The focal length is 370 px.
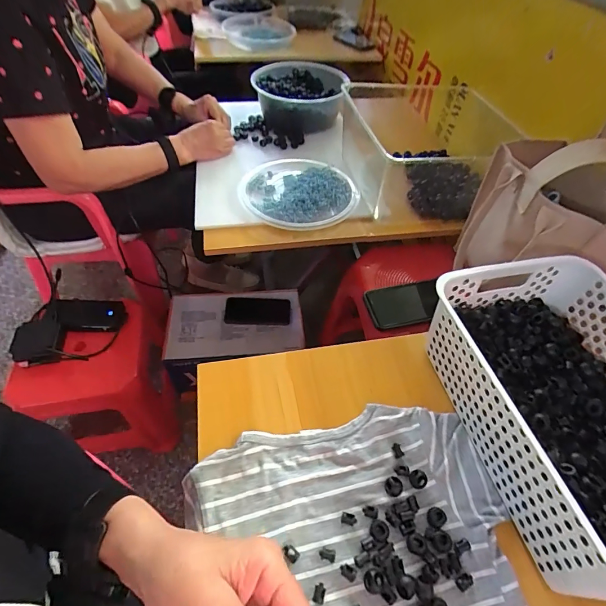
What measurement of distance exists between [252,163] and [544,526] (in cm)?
78.1

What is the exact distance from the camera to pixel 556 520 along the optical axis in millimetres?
295

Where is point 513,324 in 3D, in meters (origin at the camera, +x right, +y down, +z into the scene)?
(0.253, 0.025, 0.446)

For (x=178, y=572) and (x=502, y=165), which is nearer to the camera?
(x=178, y=572)

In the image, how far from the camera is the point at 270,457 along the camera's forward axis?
390 millimetres

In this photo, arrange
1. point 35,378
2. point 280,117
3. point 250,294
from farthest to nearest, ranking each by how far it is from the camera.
point 250,294, point 280,117, point 35,378

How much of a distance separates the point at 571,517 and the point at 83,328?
2.830 ft

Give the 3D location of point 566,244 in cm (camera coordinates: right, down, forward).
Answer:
(34.1, -7.6, 48.0)

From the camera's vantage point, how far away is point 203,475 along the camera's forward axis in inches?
14.60

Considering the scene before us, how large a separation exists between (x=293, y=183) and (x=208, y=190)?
0.692 feet

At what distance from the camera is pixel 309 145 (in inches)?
34.25

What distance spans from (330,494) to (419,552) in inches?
3.61

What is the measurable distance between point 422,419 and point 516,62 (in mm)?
1404

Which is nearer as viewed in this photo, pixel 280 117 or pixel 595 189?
pixel 595 189

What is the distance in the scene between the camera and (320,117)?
90.8 centimetres

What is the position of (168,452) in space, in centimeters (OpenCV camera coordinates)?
(-33.7, 37.5, 93.1)

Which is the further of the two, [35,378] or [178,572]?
[35,378]

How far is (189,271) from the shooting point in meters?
1.240

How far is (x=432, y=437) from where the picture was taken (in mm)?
402

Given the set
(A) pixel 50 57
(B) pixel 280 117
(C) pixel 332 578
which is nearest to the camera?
(C) pixel 332 578

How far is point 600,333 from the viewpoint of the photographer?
43.3 centimetres

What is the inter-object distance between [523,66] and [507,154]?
1037mm

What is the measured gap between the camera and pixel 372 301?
0.655m
